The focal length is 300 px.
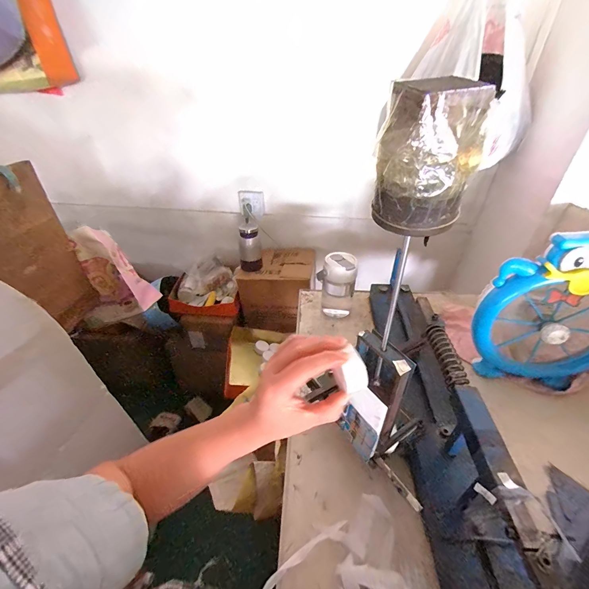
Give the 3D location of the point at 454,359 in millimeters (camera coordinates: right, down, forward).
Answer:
(235, 96, 438)

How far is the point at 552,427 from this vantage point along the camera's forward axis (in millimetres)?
546

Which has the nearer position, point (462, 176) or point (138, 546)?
point (462, 176)

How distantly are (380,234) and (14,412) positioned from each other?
1135 mm

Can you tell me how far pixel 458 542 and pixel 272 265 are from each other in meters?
0.92

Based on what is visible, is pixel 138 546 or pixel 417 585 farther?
pixel 417 585

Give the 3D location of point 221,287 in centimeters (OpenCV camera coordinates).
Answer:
(-28.8, -2.9, 117.9)

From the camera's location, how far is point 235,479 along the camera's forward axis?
1.946 feet

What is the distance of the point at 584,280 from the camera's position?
0.47m

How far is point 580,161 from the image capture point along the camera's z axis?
25.38 inches

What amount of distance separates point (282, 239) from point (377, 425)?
93.0cm

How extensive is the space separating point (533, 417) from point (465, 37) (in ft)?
2.66

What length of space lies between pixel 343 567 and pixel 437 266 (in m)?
1.05

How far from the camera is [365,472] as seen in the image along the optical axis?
0.47 m

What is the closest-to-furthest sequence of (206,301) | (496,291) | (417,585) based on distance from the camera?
1. (417,585)
2. (496,291)
3. (206,301)

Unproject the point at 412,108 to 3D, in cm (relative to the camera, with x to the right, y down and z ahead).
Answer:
(6.4, -10.2, 16.3)

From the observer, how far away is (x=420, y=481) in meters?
0.45

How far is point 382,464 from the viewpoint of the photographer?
1.349 feet

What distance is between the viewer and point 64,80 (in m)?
0.93

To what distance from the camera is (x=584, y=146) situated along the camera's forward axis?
2.058ft

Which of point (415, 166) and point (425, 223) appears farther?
point (425, 223)

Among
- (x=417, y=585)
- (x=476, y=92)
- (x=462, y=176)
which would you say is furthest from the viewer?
(x=417, y=585)

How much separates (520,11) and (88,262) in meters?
1.26
